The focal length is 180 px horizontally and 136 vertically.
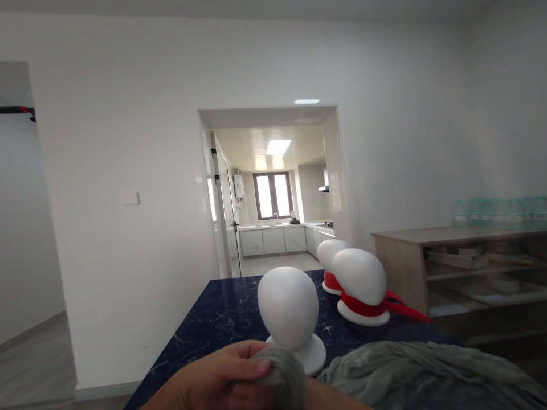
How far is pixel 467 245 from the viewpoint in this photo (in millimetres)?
1038

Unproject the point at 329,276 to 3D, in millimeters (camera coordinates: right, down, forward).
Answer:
(262, 450, 832)

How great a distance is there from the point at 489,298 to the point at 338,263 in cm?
112.5

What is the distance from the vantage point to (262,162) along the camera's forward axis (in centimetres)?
434.1

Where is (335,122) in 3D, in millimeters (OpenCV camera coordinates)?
(395, -702, 1192)

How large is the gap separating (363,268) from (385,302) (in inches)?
8.61

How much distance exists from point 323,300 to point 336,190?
0.915m

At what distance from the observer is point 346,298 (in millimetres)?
636

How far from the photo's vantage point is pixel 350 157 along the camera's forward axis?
3.748 ft

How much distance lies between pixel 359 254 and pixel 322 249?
216mm

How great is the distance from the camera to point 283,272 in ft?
1.630

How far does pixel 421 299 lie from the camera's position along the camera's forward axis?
0.891 metres

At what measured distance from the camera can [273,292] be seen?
0.433 m

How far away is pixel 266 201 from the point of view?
4.716m

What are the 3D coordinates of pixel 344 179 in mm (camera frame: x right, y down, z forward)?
(448, -210, 1156)

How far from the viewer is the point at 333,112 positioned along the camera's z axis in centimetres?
118.6

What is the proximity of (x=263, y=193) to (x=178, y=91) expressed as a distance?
3.728 meters

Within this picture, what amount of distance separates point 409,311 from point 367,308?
6.16 inches
